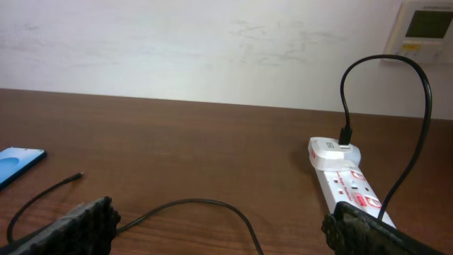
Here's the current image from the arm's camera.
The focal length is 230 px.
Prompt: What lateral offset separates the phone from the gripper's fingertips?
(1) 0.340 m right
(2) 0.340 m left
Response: (2) 0.340 m left

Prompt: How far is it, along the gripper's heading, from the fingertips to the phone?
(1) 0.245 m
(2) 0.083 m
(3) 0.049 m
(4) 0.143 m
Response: (1) 0.245 m

